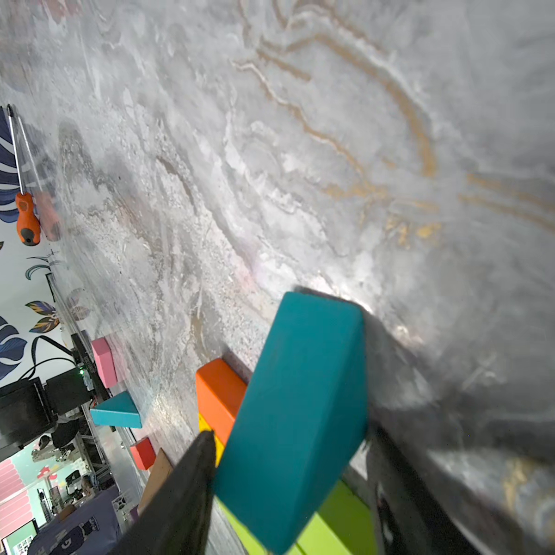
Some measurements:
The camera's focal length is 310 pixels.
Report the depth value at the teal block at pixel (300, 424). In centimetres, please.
Around 8.0 cm
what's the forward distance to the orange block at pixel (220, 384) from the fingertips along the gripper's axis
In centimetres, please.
Around 4.2 cm
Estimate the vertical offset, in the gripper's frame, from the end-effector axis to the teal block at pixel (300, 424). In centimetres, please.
1.9 cm up
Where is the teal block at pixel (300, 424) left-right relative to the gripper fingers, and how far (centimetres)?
0.1 cm to the right
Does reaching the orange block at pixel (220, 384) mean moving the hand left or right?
Left
